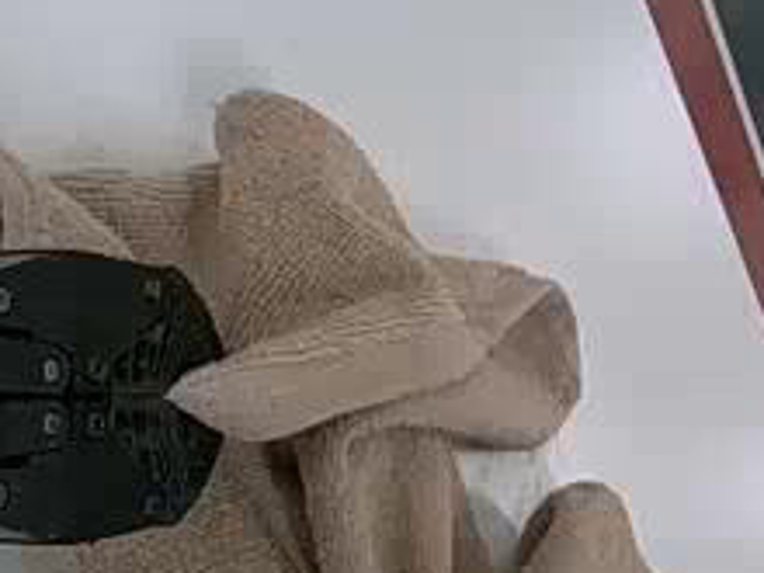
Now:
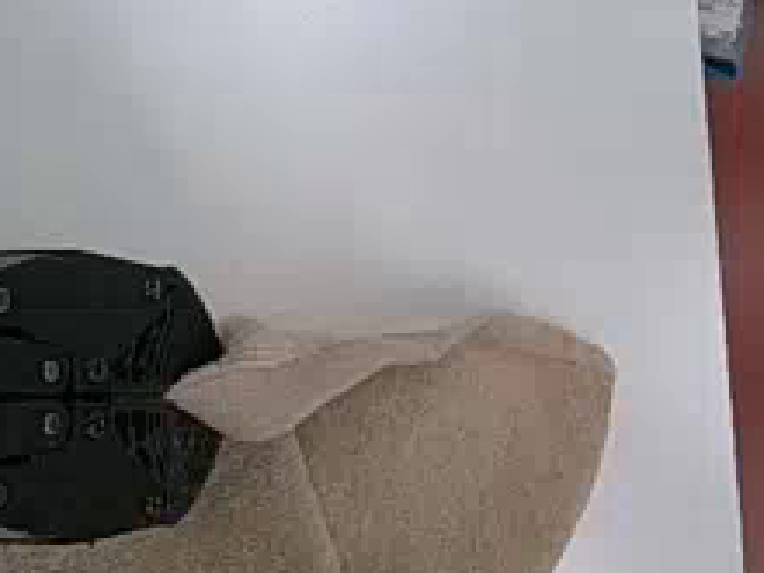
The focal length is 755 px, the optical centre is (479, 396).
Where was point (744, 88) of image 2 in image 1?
out of view
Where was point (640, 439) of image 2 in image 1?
out of view
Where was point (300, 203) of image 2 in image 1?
out of view
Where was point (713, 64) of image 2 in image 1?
out of view
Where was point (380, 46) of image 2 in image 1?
out of view
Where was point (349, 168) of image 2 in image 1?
out of view
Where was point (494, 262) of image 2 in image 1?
out of view
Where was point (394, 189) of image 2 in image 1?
out of view
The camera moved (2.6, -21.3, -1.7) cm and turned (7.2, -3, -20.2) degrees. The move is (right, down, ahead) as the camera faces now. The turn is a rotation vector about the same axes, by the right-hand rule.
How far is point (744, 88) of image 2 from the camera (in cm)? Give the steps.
In image 1: out of view, so can't triangulate
Depth by eye ≈ 219.9 cm
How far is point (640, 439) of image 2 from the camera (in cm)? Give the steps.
In image 1: out of view, so can't triangulate
Depth by eye ≈ 43.4 cm
